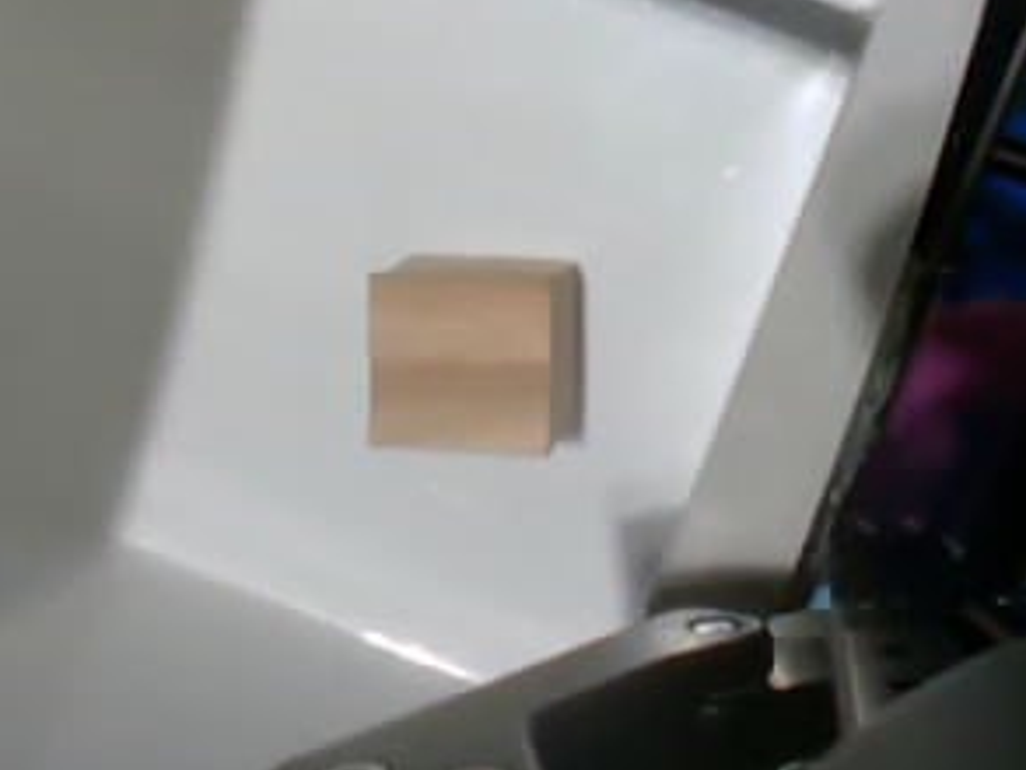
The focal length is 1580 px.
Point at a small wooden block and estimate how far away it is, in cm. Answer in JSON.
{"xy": [477, 320], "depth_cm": 29.0}
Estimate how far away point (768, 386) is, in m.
0.191
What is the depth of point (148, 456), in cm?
31.7
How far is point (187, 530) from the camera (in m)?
0.319
